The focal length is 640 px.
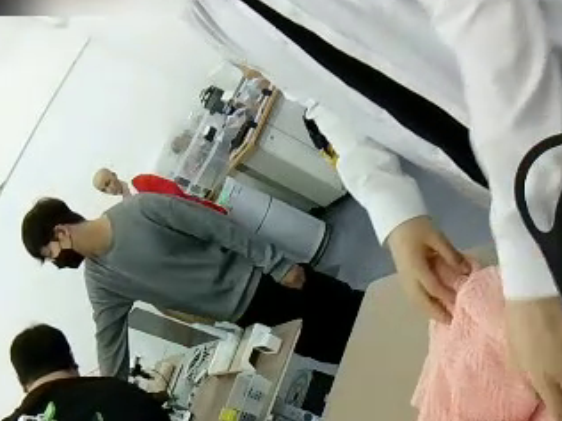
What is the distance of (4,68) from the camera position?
4676 millimetres

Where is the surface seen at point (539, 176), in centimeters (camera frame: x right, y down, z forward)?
(22.4, -3.4, 52.9)

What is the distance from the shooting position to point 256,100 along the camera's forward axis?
16.627ft

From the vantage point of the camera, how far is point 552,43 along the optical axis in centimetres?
61.9

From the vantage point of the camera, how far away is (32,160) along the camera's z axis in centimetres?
465.4

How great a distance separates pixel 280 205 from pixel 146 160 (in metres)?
1.23

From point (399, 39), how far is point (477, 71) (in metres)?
0.14

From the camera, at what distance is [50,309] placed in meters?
4.50

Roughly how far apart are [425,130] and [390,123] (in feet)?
0.18

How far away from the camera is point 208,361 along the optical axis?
2698 millimetres

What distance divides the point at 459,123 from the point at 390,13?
0.579 ft

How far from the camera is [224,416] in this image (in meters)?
2.19

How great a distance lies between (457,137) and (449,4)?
236mm

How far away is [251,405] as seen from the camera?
2.13 m

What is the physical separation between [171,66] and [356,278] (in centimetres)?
259.1

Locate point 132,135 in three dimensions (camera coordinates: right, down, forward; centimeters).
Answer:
(-118.0, -61.1, 502.1)

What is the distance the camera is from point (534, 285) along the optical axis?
579 millimetres

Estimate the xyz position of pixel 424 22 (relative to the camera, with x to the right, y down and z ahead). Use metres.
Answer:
(0.152, -0.208, 0.668)
